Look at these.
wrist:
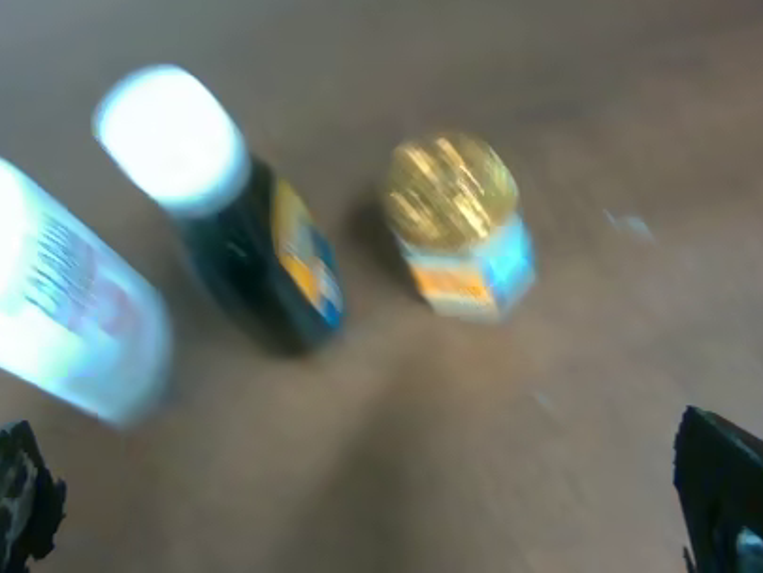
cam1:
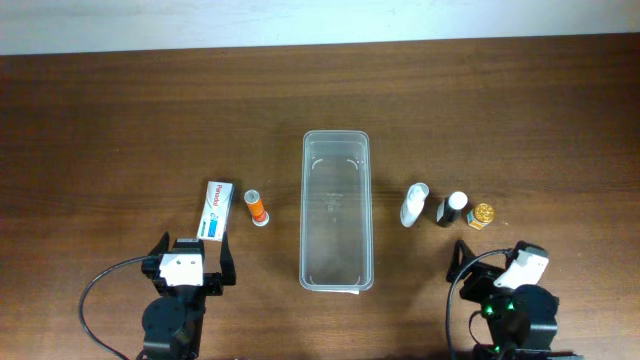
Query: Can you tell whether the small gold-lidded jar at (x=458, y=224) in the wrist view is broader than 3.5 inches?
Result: No
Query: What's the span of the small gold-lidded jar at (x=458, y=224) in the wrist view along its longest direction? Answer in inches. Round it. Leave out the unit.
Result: 3
